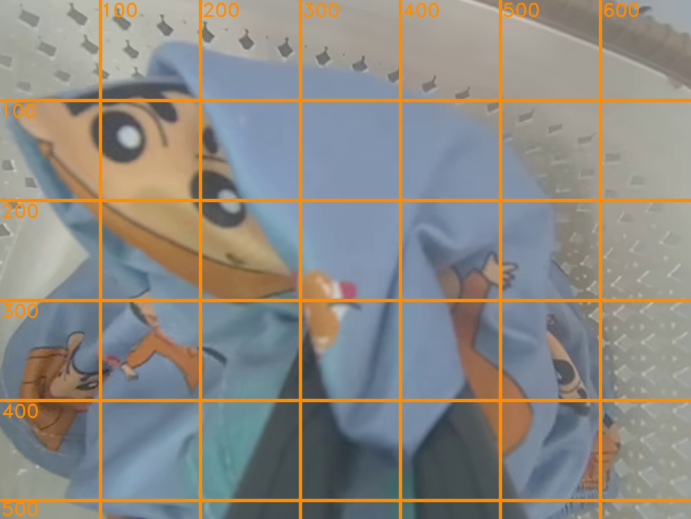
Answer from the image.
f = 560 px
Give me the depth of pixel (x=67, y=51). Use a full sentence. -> In camera coordinates, pixel (x=67, y=51) has a depth of 17.5cm.
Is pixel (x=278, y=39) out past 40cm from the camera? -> no
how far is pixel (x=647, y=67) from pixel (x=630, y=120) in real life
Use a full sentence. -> Pixel (x=647, y=67) lies at a distance from pixel (x=630, y=120) of about 2.2cm.
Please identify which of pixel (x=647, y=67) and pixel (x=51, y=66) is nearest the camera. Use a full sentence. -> From the camera's viewpoint, the closer of pixel (x=647, y=67) and pixel (x=51, y=66) is pixel (x=647, y=67).
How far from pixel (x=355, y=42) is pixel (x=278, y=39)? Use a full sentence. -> As the crow flies, pixel (x=278, y=39) to pixel (x=355, y=42) is 2.4cm.
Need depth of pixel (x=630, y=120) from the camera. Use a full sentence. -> From where the picture was taken, pixel (x=630, y=120) is about 17.2cm away.
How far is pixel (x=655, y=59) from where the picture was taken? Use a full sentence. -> The distance between the lens and pixel (x=655, y=59) is 14.9cm.
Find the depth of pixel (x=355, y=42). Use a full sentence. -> The estimated depth of pixel (x=355, y=42) from the camera is 16.7cm.
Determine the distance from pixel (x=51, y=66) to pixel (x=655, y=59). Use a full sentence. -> The distance from pixel (x=51, y=66) to pixel (x=655, y=59) is 18.7cm.
